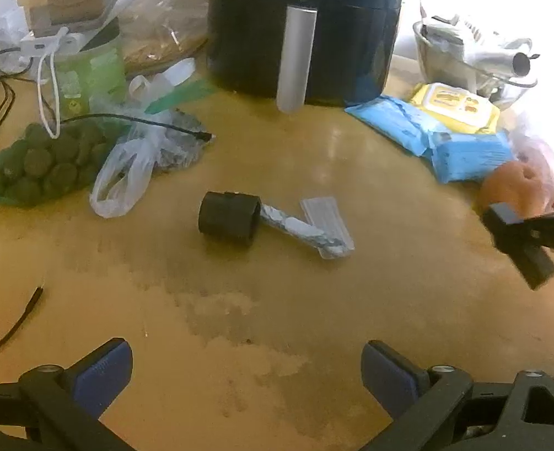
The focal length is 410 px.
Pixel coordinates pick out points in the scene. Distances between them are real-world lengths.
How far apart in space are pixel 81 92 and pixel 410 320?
433 millimetres

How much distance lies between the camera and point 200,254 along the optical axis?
0.352 meters

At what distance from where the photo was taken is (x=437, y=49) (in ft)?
1.733

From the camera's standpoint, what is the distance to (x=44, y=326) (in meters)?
0.284

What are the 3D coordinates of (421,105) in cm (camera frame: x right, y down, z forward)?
(20.5, -17.0, 53.7)

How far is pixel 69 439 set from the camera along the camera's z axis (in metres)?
0.061

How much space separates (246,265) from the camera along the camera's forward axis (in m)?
0.350

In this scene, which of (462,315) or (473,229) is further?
(473,229)

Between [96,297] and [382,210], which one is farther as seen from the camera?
[382,210]

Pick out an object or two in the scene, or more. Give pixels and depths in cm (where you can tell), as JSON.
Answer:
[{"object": "crumpled clear plastic bag", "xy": [121, 173]}, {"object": "table", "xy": [306, 192], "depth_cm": 42.1}]

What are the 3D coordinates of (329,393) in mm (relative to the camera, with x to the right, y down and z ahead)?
(40, 122, 281)

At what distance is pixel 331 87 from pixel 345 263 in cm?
26.4

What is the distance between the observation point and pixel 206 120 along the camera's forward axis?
490 millimetres

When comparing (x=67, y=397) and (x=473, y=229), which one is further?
(x=473, y=229)

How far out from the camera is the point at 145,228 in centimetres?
36.4

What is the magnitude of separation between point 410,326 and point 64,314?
288 millimetres

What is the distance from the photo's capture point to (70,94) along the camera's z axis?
43.6 centimetres

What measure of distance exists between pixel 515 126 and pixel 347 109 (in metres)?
0.252
